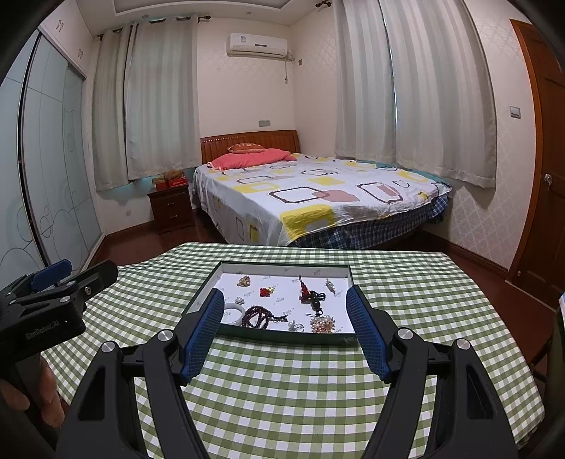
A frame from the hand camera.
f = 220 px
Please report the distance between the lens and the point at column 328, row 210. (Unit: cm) Roughly 78.6 cm from the viewpoint.
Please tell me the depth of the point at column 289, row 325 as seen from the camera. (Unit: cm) I'd say 38.1 cm.
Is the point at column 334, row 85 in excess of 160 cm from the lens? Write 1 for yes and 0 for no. 1
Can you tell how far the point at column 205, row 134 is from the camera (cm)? 230.2 cm from the camera.
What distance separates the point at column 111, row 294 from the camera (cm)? Somewhere near 45.1 cm.
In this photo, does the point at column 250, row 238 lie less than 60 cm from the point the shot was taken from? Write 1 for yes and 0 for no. 0
